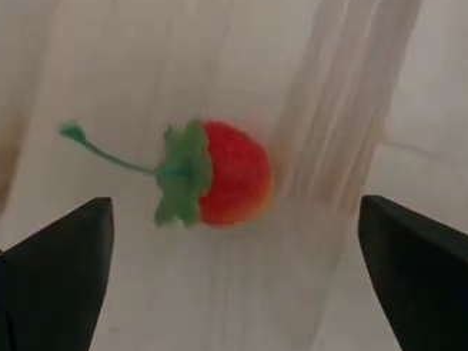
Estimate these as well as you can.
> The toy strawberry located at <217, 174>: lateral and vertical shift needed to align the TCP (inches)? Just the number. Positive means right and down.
[-0.2, -0.4]
